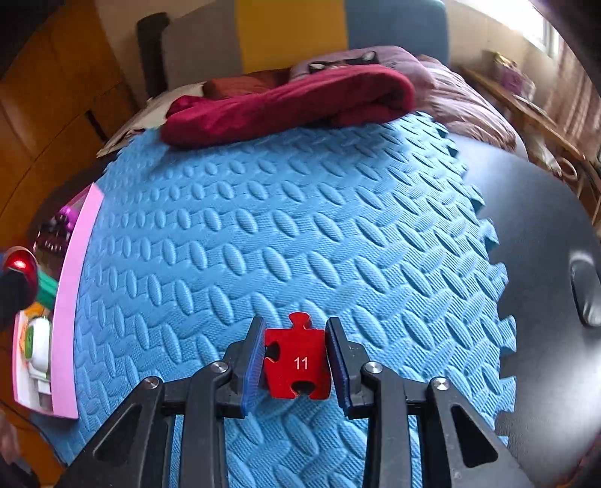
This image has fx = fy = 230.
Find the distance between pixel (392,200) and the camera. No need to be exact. Around 18 cm
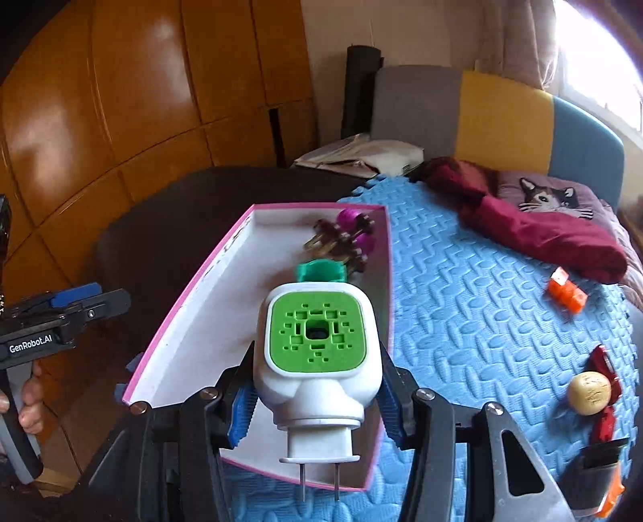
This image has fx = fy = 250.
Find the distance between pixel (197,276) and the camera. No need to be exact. Around 24 cm
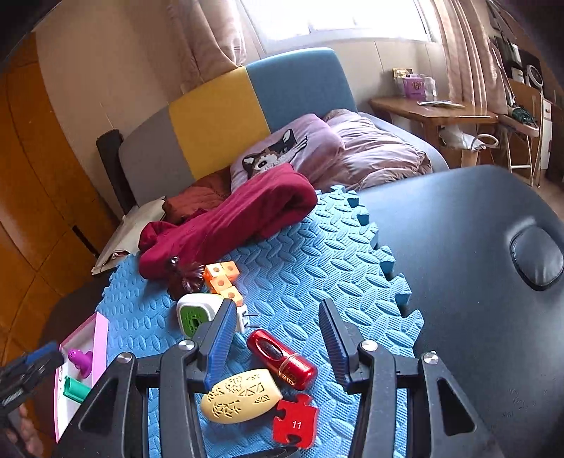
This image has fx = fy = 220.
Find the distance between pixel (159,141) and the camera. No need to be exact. Around 80 cm
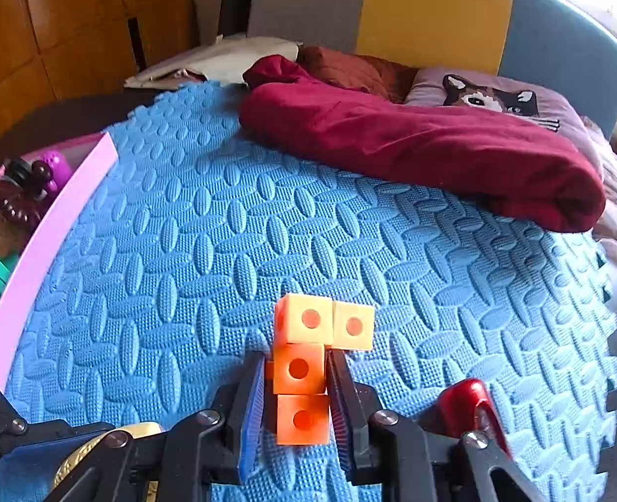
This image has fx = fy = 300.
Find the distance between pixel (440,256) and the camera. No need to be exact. Around 18 cm
